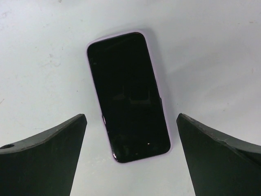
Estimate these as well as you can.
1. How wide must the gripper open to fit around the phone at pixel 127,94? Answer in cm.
7.3 centimeters.
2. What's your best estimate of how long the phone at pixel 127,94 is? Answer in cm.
15.1 centimeters.
